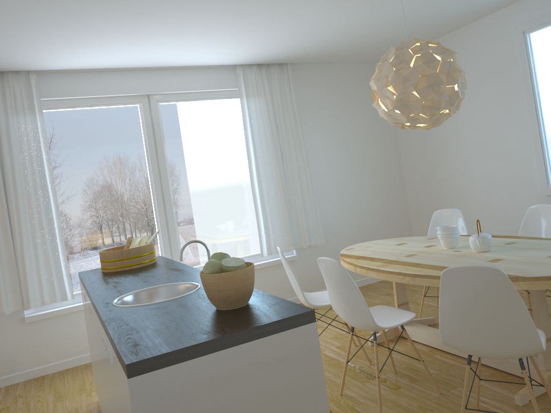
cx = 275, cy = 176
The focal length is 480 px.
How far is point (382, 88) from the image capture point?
3.18 m

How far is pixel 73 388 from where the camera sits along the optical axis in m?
3.78

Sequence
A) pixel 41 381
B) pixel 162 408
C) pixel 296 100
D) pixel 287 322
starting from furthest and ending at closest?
1. pixel 296 100
2. pixel 41 381
3. pixel 287 322
4. pixel 162 408

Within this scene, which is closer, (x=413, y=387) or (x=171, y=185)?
(x=413, y=387)

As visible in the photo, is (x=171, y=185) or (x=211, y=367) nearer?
(x=211, y=367)

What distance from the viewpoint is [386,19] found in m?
4.35

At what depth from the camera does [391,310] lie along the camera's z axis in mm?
3033

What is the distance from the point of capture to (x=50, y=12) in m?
3.11

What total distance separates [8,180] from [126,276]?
1.96m

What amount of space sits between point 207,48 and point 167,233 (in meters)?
1.90

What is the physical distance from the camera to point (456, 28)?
5.02m

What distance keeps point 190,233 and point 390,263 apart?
7.94ft

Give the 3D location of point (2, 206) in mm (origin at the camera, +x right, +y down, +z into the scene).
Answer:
(-2352, 262, 4109)

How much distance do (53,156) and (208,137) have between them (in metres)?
1.54

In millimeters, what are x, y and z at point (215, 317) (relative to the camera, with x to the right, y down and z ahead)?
(-207, 487, 1643)

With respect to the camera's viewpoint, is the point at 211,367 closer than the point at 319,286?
Yes

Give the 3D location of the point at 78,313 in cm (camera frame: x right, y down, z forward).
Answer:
(-181, 126, 437)

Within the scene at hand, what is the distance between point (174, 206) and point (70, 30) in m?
2.03

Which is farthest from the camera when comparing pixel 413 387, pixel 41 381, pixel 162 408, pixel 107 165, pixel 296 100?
pixel 296 100

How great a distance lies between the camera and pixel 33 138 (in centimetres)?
430

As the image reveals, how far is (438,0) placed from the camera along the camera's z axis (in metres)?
4.03

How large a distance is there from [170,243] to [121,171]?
0.88m

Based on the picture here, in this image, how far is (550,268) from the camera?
8.11 ft
